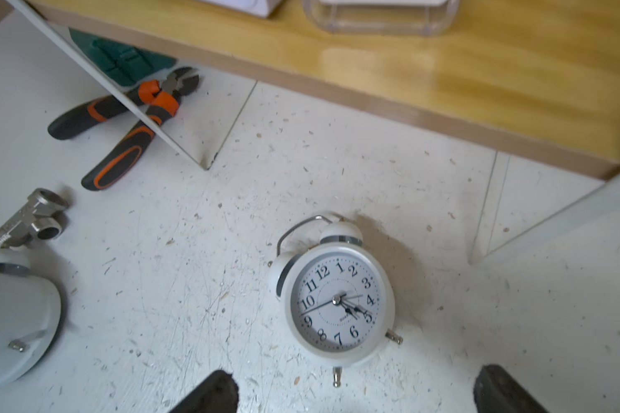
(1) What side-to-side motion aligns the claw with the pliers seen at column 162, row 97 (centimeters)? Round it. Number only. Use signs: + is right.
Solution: -20
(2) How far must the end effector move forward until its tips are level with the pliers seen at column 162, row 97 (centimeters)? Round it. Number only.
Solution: 26
